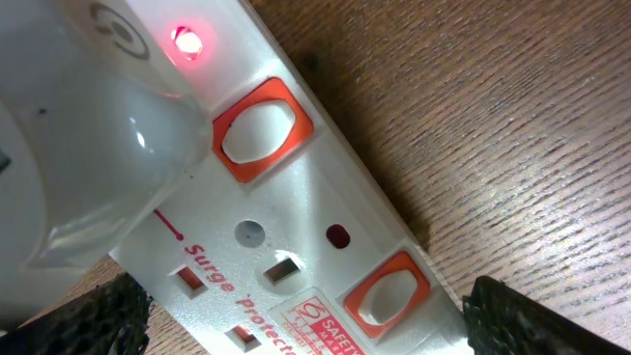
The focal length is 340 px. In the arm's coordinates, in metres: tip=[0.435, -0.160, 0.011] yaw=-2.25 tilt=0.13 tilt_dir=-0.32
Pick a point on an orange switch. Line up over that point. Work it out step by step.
Orange switch: at (392, 292)
Going straight down, the gripper lands at: (309, 290)
Error right in the image ≈ 0.022 m
Error up in the image ≈ 0.005 m
Image right, in the arm's axes = (cos(yaw), sin(yaw)) = (cos(-2.25), sin(-2.25)) = (-0.628, -0.778)
Image up, in the arm's axes = (-sin(yaw), cos(yaw)) = (0.778, -0.628)
Move = error right × image right + error up × image up = 0.022 × (-0.628, -0.778) + 0.005 × (0.778, -0.628) = (-0.010, -0.020) m
Target = tip + move = (0.435, -0.160) + (-0.010, -0.020) = (0.425, -0.180) m
Length of the move = √((-0.010)² + (-0.020)²) = 0.022 m
Lined up before the move (within 0.02 m)? 0.022 ≥ 0.02, so no
